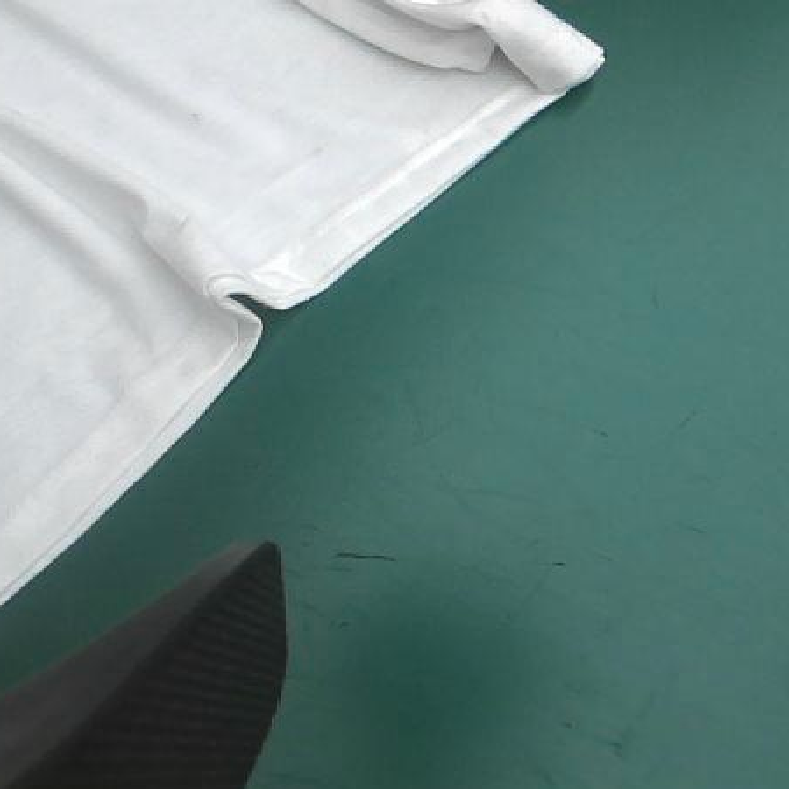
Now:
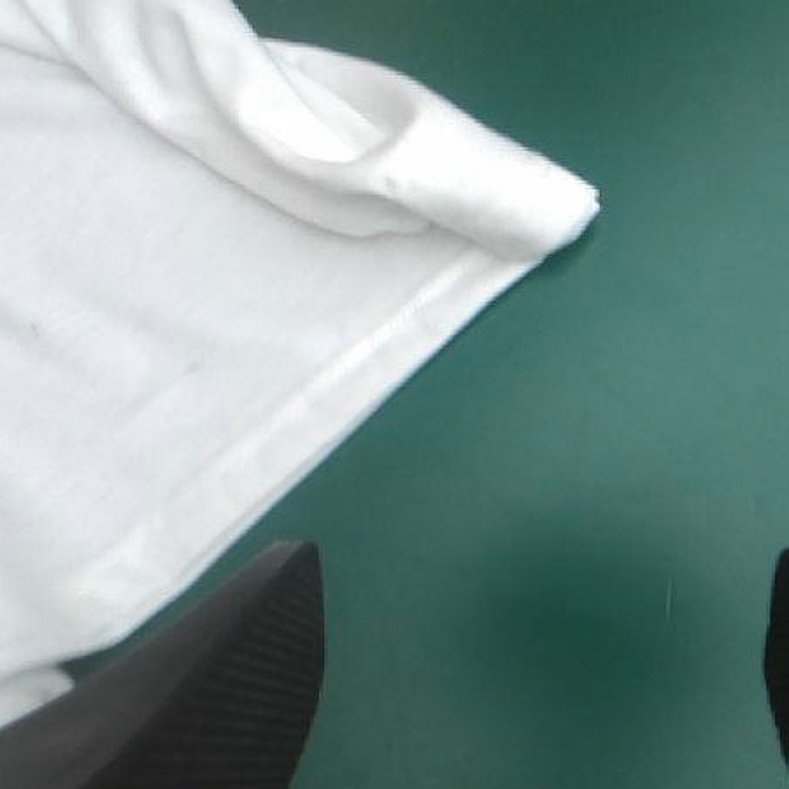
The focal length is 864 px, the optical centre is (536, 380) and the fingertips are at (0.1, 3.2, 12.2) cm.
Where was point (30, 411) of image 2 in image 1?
[194, 172]
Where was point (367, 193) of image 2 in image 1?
[466, 25]
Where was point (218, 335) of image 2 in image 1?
[335, 130]
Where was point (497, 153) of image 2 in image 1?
[543, 13]
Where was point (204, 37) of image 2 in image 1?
out of view
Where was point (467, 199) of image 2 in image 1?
[529, 35]
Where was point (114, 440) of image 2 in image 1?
[263, 194]
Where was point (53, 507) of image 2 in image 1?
[218, 235]
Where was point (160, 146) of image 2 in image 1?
[285, 3]
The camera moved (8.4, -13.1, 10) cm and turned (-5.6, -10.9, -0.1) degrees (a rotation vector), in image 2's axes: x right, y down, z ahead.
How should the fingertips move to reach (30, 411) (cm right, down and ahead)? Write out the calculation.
Match in image 1: (194, 172)
Lens distortion: small
Without the rotation = (194, 172) rotated by (5.6, 10.9, 0.1) degrees = (367, 94)
Parallax in x = 367 - 30 = 337 px
Pixels from centre = 367 - 536 = -169 px
Depth = (focal length * move right - pixels from centre * move ahead) / parallax = (864 * 8.4 - (-169) * 10) / 337 = (7257.6 - (-1690)) / 337 = 8947.6 / 337 = 26.6 cm
Right of the camera ≈ -15.4 cm
Down from the camera ≈ 0.9 cm
From the fingertips = (right, down, depth) - fingertips = (-15.4, 0.9, 26.6) - (0.1, 3.2, 12.2) = (-15.5, -2.3, 14.4) cm
Between the fingers? no
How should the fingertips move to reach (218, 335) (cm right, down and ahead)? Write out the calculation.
Match in image 1: (335, 130)
Lens distortion: small
Without the rotation = (335, 130) rotated by (5.6, 10.9, 0.1) degrees = (500, 43)
Parallax in y = 43 - 335 = -292 px
Pixels from centre = 43 - 380 = -337 px
Depth = (focal length * move down - pixels from centre * move ahead) / parallax = (864 * (-13.1) - (-337) * 10) / (-292) = (-11318.4 - (-3370)) / (-292) = -7948.4 / (-292) = 27.2 cm
Right of the camera = (x - centre x) * depth / focal length = (218 - 536) * 27.2 / 864 = -10.0 cm
Down from the camera = (y - centre y) * depth / focal length = (335 - 380) * 27.2 / 864 = -1.4 cm
From the fingertips = (right, down, depth) - fingertips = (-10.0, -1.4, 27.2) - (0.1, 3.2, 12.2) = (-10.1, -4.6, 15.0) cm
Between the fingers? no
